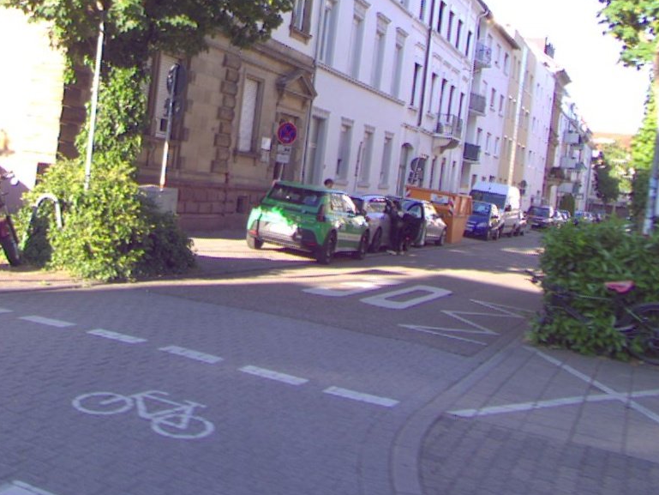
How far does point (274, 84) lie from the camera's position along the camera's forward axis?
2369 cm

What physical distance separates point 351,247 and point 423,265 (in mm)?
2361

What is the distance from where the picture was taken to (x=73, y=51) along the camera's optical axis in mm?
11502

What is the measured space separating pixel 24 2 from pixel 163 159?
779 cm

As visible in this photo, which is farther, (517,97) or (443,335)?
(517,97)

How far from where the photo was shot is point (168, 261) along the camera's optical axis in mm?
12247

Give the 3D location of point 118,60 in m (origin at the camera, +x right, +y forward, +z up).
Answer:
(-2.94, 11.51, 2.54)

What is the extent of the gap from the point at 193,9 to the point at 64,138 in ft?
14.5

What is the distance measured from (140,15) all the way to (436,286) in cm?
768

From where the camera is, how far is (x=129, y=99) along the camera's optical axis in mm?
11556

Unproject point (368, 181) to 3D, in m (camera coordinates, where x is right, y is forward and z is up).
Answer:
(1.40, 33.77, 2.48)

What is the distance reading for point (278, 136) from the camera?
23687mm

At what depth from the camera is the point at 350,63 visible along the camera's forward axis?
1185 inches

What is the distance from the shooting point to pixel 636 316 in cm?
1002

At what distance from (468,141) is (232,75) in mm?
34571

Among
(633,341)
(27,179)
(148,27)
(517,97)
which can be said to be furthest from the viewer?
(517,97)

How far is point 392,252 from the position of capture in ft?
76.7

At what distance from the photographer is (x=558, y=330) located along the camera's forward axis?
10.2 meters

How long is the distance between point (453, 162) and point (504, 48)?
1542cm

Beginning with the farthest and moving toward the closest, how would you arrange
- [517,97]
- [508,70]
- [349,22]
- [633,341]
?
[517,97], [508,70], [349,22], [633,341]

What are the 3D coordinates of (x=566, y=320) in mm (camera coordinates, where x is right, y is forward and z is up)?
(2515, 10249, -738)

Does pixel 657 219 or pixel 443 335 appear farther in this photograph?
pixel 657 219

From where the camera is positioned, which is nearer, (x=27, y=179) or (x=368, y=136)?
(x=27, y=179)
